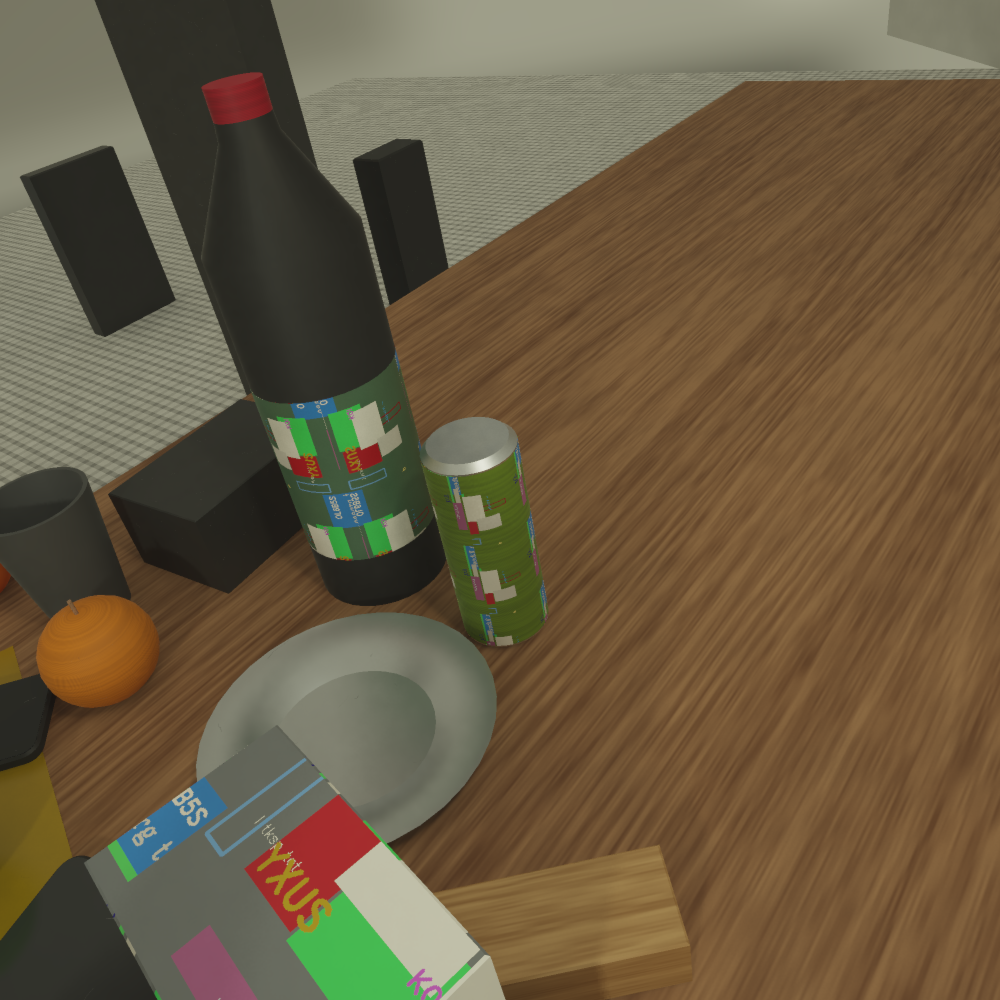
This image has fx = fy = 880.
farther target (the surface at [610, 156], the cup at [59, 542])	surface at [610, 156]
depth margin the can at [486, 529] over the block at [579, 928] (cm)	11.6
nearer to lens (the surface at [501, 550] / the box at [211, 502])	surface at [501, 550]
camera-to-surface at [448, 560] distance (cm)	50.0
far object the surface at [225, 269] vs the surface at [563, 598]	surface at [563, 598]
